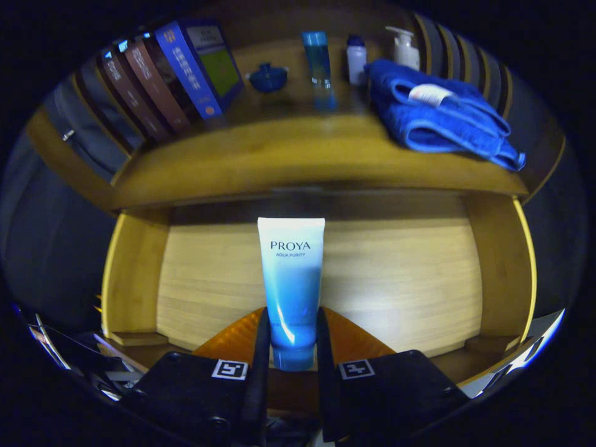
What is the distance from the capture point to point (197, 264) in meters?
0.27

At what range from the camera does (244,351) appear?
0.08 meters

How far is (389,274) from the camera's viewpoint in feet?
0.78

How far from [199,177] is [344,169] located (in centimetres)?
15.1

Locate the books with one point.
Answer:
(166, 81)

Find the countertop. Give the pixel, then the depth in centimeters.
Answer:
(278, 164), 19.1 centimeters

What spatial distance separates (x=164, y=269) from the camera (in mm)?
277

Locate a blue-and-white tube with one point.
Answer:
[291, 288]

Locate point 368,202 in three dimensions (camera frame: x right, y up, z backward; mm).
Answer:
(106, 38, -292)

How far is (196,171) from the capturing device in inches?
8.06

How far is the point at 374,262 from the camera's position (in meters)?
0.25

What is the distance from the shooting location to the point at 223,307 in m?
0.24

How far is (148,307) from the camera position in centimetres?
23.3

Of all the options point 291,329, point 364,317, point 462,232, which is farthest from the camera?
point 462,232

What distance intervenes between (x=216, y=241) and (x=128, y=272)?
15.2 centimetres

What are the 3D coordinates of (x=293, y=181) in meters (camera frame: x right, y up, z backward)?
(-0.004, 0.043, -0.179)

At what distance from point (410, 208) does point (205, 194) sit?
0.927ft

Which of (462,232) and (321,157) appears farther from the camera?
(462,232)

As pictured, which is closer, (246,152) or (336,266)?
(246,152)

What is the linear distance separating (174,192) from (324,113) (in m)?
0.22
